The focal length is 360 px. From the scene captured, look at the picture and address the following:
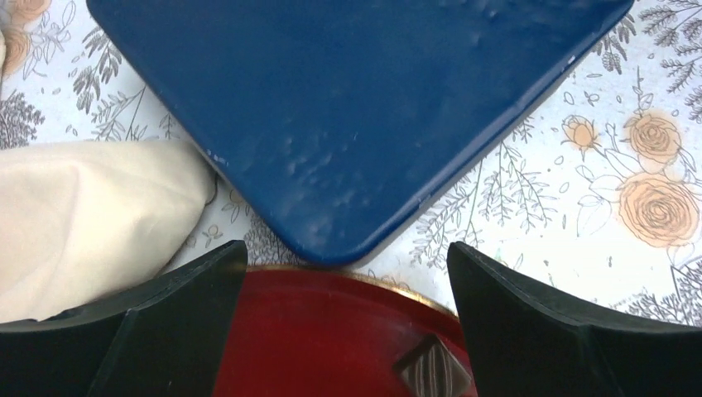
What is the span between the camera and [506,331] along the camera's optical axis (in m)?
0.095

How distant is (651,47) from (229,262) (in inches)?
10.25

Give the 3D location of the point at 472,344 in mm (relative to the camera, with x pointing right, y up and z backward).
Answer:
(41, -49, -121)

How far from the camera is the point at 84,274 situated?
144mm

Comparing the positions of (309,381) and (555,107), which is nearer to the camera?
(309,381)

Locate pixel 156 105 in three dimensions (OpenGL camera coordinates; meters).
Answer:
(-0.121, 0.060, -0.217)

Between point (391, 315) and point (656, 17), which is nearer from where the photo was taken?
point (391, 315)

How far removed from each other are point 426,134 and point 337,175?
3.6cm

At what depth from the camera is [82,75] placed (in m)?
0.226

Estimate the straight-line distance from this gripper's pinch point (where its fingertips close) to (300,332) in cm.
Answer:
5.5

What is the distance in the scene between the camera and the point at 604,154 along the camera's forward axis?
192 millimetres

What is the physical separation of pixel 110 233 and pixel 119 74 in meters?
0.127

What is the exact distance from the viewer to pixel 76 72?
0.746ft

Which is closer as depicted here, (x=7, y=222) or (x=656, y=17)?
(x=7, y=222)

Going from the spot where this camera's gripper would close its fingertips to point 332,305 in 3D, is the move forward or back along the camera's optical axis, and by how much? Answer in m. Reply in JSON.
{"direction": "forward", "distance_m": 0.025}

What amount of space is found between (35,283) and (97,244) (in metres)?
0.030

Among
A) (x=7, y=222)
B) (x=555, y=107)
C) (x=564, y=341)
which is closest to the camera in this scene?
(x=564, y=341)

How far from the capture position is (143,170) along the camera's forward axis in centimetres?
17.3

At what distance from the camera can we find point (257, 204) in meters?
0.127

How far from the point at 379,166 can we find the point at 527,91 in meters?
0.064

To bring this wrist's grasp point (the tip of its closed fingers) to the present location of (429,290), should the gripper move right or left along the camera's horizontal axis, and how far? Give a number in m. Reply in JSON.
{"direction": "right", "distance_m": 0.041}

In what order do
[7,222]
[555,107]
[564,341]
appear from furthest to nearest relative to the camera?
[555,107] → [7,222] → [564,341]

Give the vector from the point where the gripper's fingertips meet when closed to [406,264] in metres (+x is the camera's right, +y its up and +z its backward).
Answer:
(0.029, -0.013, -0.034)

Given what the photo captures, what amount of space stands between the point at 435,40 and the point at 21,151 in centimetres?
20.4

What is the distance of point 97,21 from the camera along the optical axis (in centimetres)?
14.9

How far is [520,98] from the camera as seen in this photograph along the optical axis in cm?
13.4

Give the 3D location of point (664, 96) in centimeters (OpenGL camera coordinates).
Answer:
(17.6, 6.0, -19.9)
